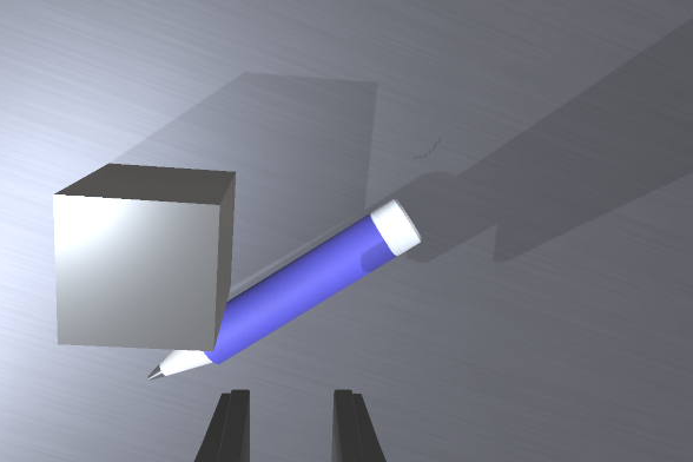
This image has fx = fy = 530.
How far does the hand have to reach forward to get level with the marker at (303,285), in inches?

1.5

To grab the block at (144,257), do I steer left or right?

left

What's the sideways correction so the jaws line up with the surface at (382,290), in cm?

right by 3.4

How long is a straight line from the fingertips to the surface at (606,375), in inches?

5.5

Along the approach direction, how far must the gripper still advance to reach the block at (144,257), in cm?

1.1

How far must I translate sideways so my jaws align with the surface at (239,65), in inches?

left by 0.7

